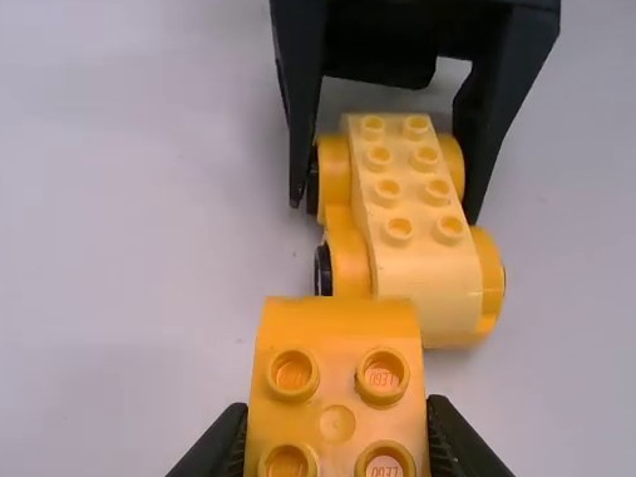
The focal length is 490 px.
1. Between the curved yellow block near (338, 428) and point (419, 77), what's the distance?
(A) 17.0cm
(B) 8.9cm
(A) 17.0cm
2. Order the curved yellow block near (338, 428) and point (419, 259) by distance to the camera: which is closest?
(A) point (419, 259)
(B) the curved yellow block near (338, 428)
(B) the curved yellow block near (338, 428)
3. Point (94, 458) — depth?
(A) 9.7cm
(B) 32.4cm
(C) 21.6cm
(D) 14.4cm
(D) 14.4cm
